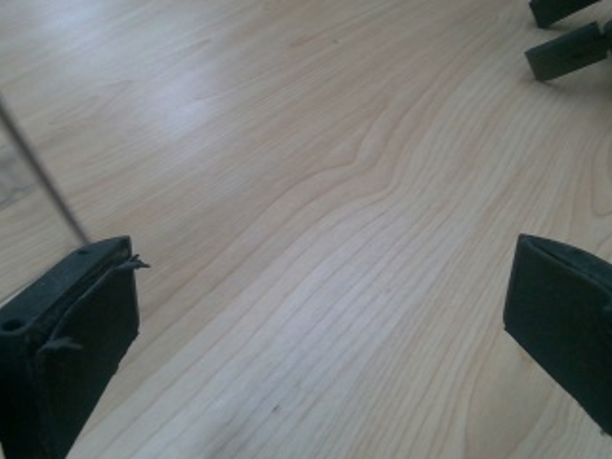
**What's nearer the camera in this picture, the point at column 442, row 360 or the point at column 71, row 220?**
the point at column 442, row 360

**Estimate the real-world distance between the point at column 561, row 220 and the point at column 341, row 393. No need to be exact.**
0.15 meters

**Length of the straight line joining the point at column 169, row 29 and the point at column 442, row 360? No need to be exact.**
0.31 meters

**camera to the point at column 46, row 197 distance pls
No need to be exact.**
0.21 meters

